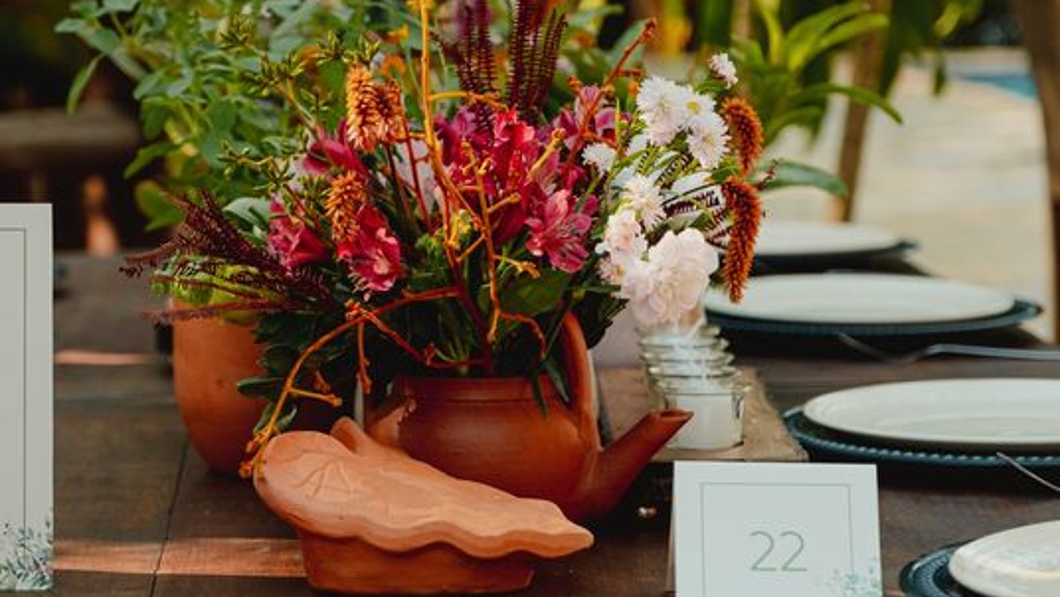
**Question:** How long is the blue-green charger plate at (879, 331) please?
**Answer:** My estimate is 0.28 m.

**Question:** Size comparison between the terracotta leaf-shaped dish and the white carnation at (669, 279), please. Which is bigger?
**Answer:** The terracotta leaf-shaped dish, I'd say.

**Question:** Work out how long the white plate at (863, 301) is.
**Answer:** That's around 0.28 m.

